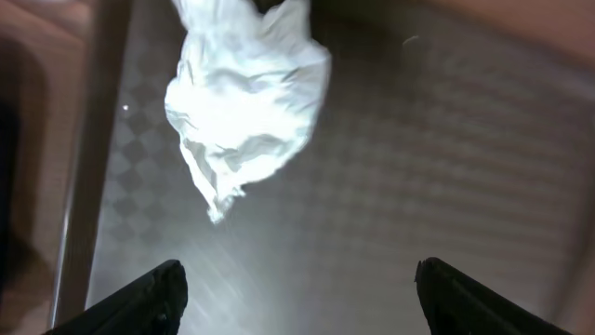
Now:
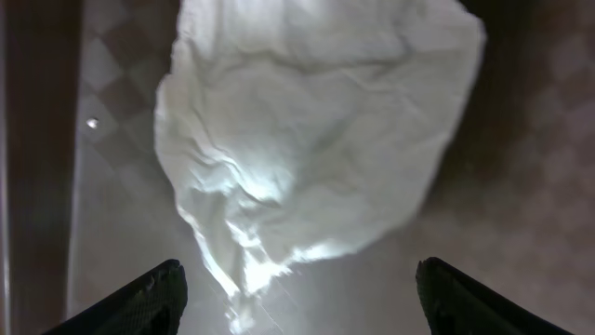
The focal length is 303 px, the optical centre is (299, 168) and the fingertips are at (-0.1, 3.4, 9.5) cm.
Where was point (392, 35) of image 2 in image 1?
[287, 59]
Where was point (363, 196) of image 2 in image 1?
[279, 142]
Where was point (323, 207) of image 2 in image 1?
[259, 149]
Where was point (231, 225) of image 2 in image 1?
[209, 160]
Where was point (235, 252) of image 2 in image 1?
[212, 174]
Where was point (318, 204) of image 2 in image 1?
[256, 148]
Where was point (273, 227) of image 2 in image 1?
[233, 160]
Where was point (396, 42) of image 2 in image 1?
[289, 62]
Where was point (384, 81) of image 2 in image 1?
[285, 81]
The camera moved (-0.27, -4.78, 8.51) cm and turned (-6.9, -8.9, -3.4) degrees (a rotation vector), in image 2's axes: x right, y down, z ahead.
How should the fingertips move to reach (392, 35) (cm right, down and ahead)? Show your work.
In image 1: (287, 59)
Lens distortion: small
Without the rotation = (287, 59) rotated by (6.9, 8.9, 3.4) degrees = (343, 15)
Disparity in x = 343 − 392 = -49 px
Pixels from centre = 343 − 299 = 44 px
Depth = (focal length × move right − pixels from centre × move ahead) ÷ disparity = (303 × (-0.27) − 44 × 8.51) ÷ (-49) = (-81.81 − 374.44) ÷ (-49) = -456.25 ÷ (-49) = 9.3 cm
Right of the camera = (x − centre x) × depth ÷ focal length = (392 − 299) × 9.3 ÷ 303 = 2.9 cm
Down from the camera = (y − centre y) × depth ÷ focal length = (35 − 168) × 9.3 ÷ 303 = -4.1 cm
Offset = (right, down, depth) − fingertips = (2.9, -4.1, 9.3) − (-0.1, 3.4, 9.5) = (3.0, -7.5, -0.2) cm
Is that point where the fingertips would close? no
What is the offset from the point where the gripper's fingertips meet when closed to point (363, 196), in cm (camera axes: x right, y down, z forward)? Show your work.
In image 1: (279, 142)
Lens distortion: small
Without the rotation = (279, 142) rotated by (6.9, 8.9, 3.4) degrees = (329, 105)
Disparity in y = 105 − 196 = -91 px
Pixels from centre = 105 − 168 = -63 px
Depth = (focal length × move down − pixels from centre × move ahead) ÷ disparity = (303 × (-4.78) − (-63) × 8.51) ÷ (-91) = (-1448.34 − (-536.13)) ÷ (-91) = -912.21 ÷ (-91) = 10.0 cm
Right of the camera = (x − centre x) × depth ÷ focal length = (363 − 299) × 10.0 ÷ 303 = 2.1 cm
Down from the camera = (y − centre y) × depth ÷ focal length = (196 − 168) × 10.0 ÷ 303 = 0.9 cm
Offset = (right, down, depth) − fingertips = (2.1, 0.9, 10.0) − (-0.1, 3.4, 9.5) = (2.2, -2.5, 0.5) cm
Is that point where the fingertips would close? no
